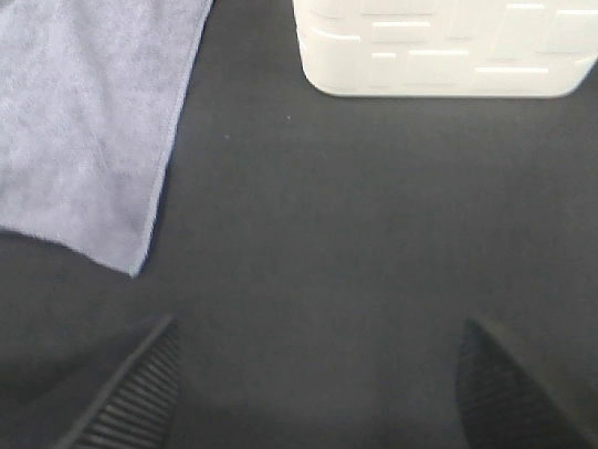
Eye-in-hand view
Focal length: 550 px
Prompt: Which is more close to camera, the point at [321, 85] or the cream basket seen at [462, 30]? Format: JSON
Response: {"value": "cream basket seen at [462, 30]"}

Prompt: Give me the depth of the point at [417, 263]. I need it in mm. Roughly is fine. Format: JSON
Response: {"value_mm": 354}

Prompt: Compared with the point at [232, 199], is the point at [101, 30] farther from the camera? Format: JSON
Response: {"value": true}

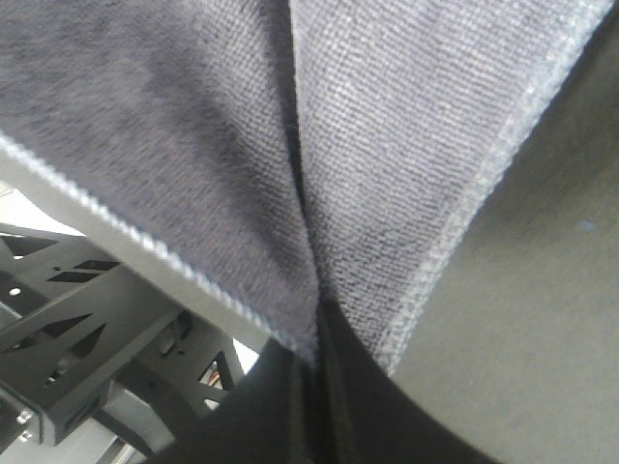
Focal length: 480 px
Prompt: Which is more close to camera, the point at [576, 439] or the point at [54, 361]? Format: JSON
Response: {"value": "point at [576, 439]"}

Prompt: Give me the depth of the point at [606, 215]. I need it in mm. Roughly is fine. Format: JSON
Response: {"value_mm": 146}

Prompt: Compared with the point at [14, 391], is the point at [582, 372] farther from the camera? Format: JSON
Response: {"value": false}

